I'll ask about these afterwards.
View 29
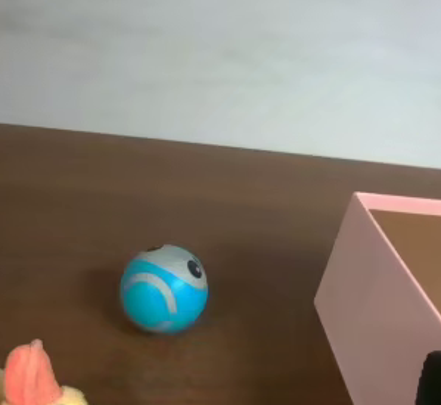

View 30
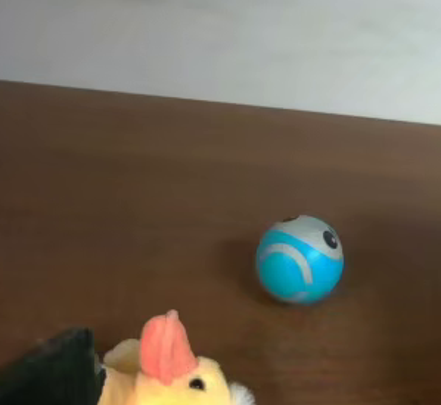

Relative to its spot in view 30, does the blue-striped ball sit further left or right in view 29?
left
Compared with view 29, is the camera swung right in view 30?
no
